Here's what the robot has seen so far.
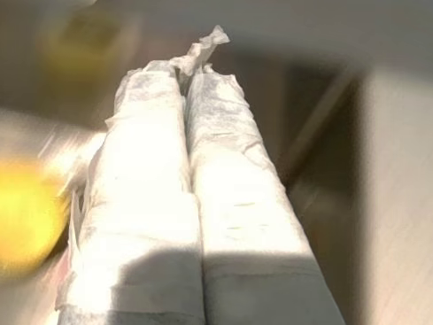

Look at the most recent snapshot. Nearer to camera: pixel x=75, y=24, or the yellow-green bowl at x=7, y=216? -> Should be pixel x=75, y=24.
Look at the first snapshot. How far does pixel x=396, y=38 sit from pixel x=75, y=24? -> That's roughly 11.2 inches.
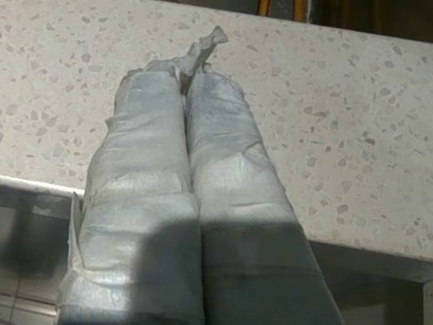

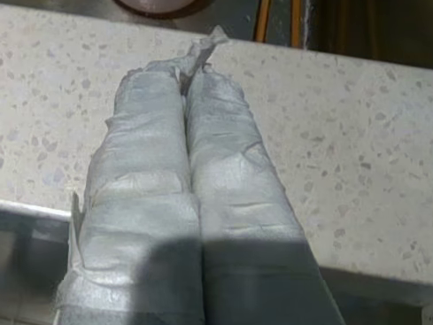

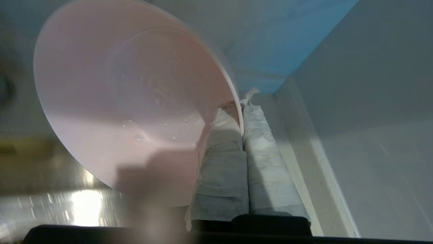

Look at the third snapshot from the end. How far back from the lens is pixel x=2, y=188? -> Pixel x=2, y=188 sits about 8.9 inches away.
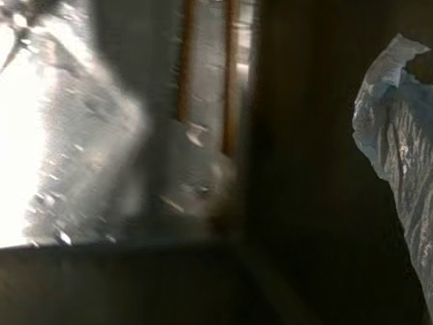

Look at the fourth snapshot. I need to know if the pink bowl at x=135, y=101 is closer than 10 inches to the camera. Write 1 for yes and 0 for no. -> 1
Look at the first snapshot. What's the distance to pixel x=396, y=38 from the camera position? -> Close to 20.7 inches.
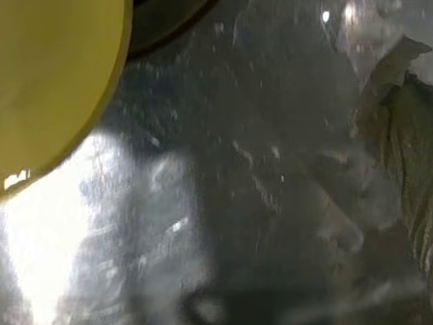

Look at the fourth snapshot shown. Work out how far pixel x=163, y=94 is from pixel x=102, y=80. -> Roughly 1.8 inches.
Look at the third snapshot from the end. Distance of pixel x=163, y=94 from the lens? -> Maybe 6.8 inches.
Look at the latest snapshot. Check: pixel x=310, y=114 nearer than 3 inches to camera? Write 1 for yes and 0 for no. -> 0
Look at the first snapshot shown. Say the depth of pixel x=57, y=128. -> Maybe 25.4 inches.
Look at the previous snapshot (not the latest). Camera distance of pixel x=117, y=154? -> It's 15.2 inches away.
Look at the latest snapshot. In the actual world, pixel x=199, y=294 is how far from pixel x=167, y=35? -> Somewhere around 4.0 inches.
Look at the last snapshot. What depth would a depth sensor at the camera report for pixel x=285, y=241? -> 8.7 inches or so.
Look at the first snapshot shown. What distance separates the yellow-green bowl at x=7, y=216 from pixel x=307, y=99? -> Looks like 12.8 inches.
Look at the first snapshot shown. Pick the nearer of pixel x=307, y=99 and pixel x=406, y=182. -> Pixel x=406, y=182 is nearer.
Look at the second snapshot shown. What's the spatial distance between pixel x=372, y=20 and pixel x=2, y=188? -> About 10.9 inches apart.
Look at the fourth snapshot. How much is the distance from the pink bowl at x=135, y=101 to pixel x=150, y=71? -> Around 1.2 inches, point to point.
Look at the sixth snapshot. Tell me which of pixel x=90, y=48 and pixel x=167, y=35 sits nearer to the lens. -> Pixel x=90, y=48 is closest.
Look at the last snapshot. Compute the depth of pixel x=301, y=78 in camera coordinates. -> It's 7.9 inches away.
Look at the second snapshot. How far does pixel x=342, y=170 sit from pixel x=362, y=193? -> Roughly 0.5 inches in a straight line.
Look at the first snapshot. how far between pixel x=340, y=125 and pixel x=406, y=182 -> Somewhere around 3.2 inches.
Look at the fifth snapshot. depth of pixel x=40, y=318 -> Estimated at 14.0 inches.
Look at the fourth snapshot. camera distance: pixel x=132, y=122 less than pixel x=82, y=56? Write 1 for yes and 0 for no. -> 0
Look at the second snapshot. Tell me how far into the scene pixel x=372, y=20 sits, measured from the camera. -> Its depth is about 15.6 inches.
